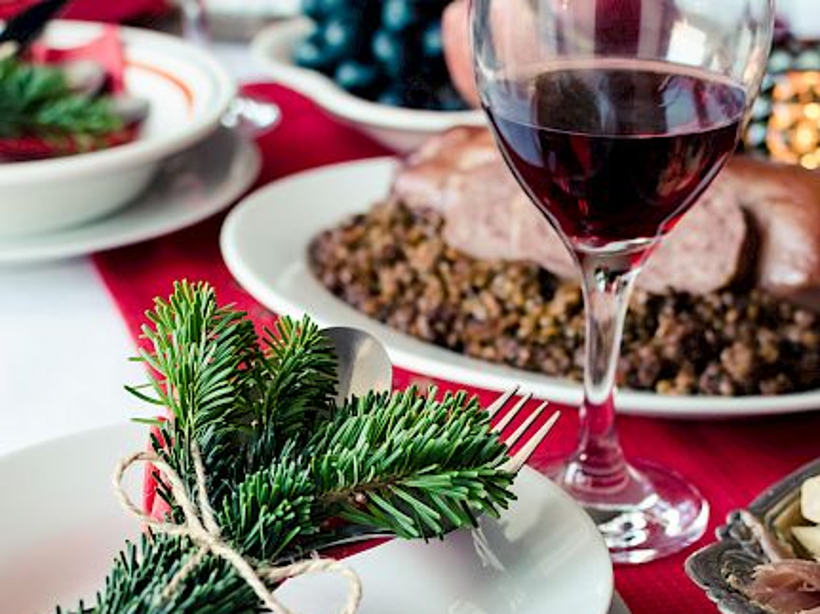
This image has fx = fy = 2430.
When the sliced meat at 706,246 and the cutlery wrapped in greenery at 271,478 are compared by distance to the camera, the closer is the cutlery wrapped in greenery.
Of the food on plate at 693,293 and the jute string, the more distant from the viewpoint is the food on plate.
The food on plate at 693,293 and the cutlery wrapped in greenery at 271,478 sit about 300mm from each other.
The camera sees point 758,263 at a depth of 1007mm.
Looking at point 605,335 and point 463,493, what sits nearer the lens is point 463,493.
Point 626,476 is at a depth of 933mm.
